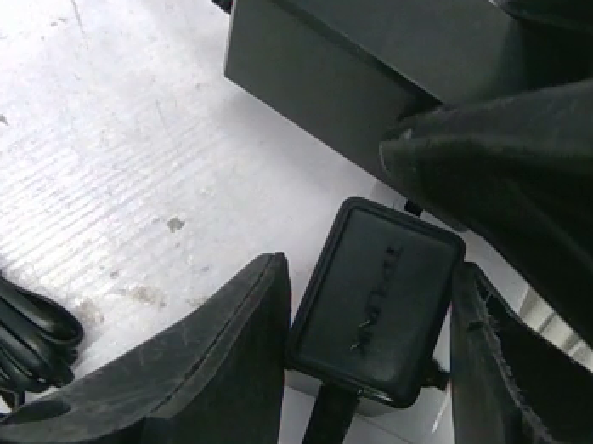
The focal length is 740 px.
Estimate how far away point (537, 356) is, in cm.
9.4
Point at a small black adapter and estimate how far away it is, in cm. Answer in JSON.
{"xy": [379, 288], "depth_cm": 13.7}
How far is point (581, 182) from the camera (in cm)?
11.0
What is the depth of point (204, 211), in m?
0.206
